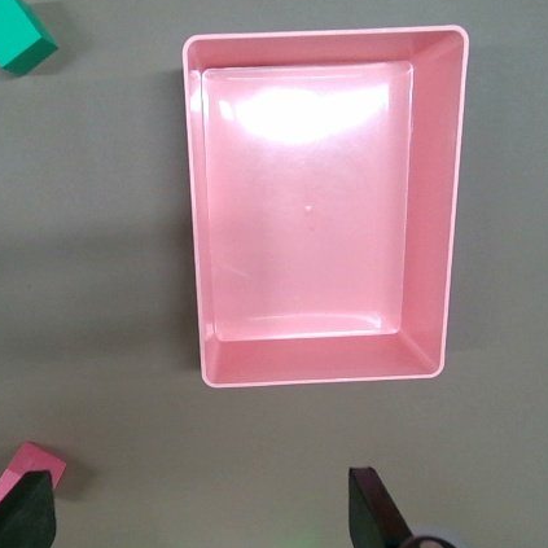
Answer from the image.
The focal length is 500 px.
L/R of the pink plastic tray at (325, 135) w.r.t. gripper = right
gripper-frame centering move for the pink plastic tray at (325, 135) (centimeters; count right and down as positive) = [11.1, -18.3]
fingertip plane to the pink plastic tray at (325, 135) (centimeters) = 38.9
